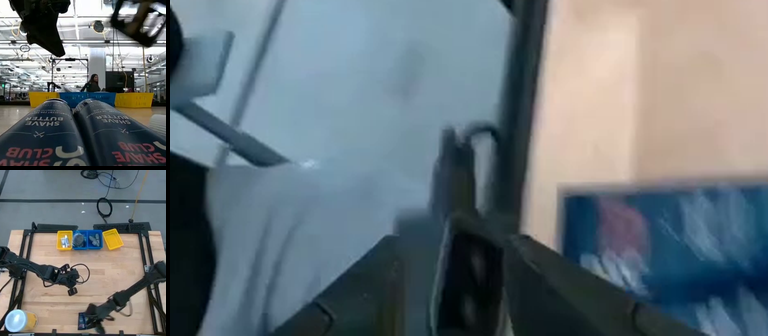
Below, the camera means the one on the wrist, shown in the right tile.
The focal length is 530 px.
Project the fingertip-to-navy packets at (735, 269) vector onto the approach axis: how long is it? Use a full sentence.
Along the gripper's pointing direction, the navy packets at (735, 269) lie ahead of the fingertips by 3.9 centimetres.

In the wrist view, how should the gripper be shifted to sit in line with the navy packets at (735, 269)? Use a full sentence.
To aim the arm at the navy packets at (735, 269), jog it 8.8 centimetres right and 2.7 centimetres down.

